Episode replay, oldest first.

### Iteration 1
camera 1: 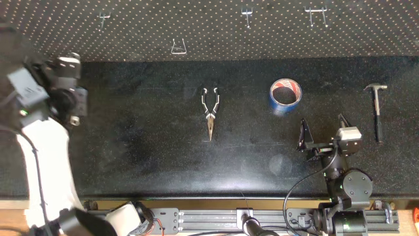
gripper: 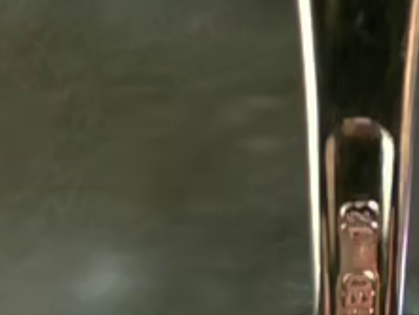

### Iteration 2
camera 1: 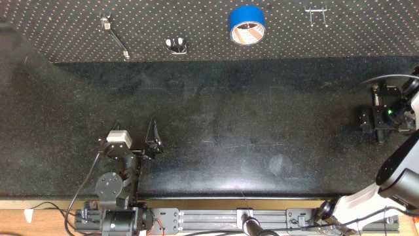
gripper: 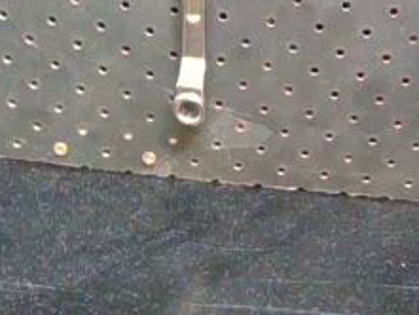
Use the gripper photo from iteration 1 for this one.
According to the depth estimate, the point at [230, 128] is 11in from the camera.
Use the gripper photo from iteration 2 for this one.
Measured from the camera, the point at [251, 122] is 14in away.
